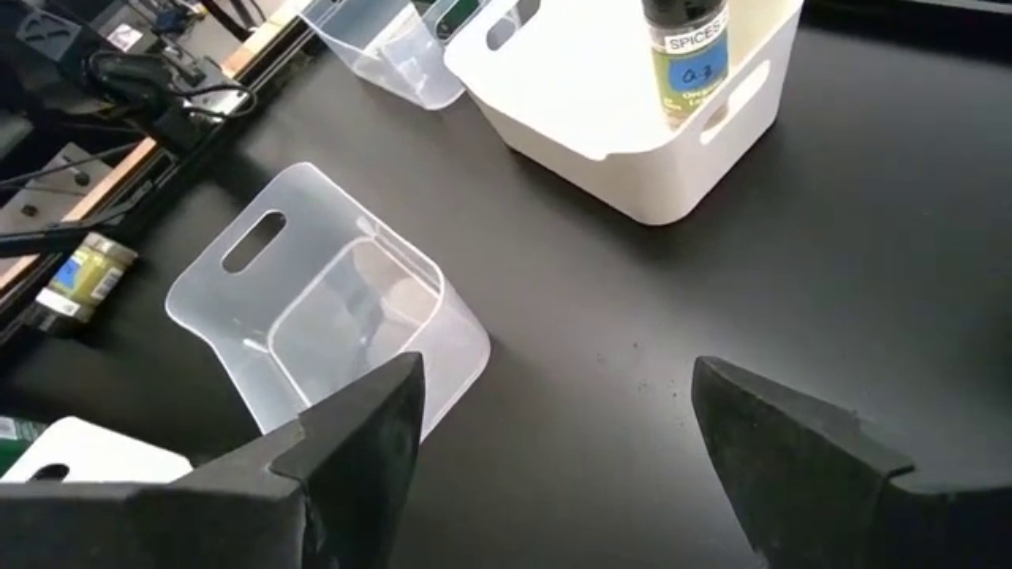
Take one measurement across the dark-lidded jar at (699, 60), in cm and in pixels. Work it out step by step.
True span ≈ 4.4 cm
Endpoints: (653, 60), (728, 60)
Apparent span = 728 - 653 = 75 px
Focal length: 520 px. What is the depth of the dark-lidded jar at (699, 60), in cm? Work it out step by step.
Depth = focal length × true span / apparent span = 520 × 4.4 / 75 = 30.5 cm
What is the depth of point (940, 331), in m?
0.24
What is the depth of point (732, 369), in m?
0.10
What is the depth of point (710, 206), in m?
0.32
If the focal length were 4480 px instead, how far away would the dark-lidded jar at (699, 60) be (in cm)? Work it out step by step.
Depth = focal length × true span / apparent span = 4480 × 4.4 / 75 = 262.8 cm
